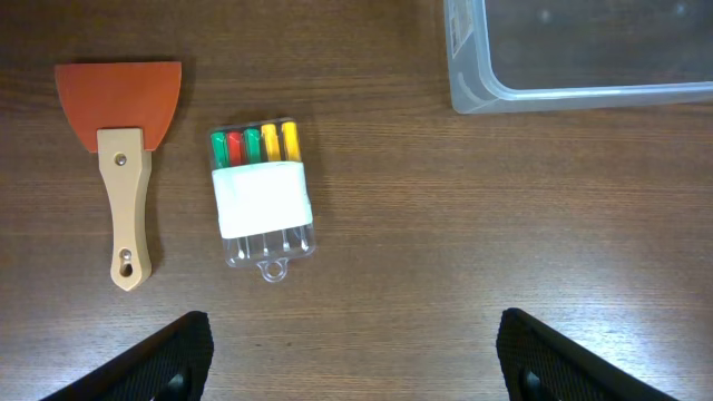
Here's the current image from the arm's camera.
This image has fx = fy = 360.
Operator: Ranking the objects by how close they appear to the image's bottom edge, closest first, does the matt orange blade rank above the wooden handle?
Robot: no
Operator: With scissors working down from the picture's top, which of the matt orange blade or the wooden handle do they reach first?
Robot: the matt orange blade
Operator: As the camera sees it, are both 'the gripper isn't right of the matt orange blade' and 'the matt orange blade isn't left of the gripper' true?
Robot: no
